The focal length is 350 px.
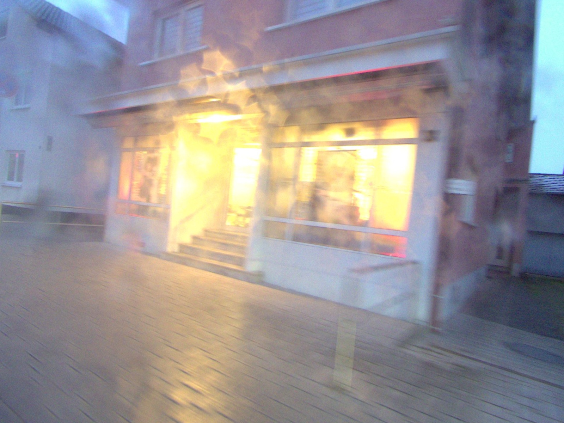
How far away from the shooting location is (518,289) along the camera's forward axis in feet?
38.8

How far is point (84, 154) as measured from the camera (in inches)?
527

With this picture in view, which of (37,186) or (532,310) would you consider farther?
(37,186)

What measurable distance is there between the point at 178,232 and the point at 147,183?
6.33 feet

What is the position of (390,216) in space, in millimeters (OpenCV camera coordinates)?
(1650, 75, 5280)

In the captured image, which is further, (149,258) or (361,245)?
(149,258)

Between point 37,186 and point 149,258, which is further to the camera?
point 37,186

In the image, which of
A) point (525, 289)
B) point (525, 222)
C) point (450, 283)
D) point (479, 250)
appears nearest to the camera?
point (450, 283)

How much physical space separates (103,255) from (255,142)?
13.9ft

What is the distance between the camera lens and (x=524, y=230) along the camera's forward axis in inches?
597

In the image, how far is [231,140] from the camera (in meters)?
8.74

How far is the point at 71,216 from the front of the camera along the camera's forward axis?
13090 millimetres

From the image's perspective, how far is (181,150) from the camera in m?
7.94

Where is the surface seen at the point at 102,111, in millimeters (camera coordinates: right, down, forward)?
(-4163, -2233, 8233)

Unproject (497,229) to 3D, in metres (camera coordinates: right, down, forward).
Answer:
(10.78, 0.86, 17.13)

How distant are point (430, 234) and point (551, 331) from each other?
440 centimetres

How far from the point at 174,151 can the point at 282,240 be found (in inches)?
143

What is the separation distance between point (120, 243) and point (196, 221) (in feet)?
8.51

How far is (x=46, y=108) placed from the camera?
12.2 meters

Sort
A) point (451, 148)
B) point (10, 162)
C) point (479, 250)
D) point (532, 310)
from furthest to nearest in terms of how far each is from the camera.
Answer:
point (10, 162), point (479, 250), point (532, 310), point (451, 148)

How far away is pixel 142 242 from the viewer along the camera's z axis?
346 inches

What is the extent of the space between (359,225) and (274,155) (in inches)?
79.7

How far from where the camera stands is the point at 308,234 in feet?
20.1
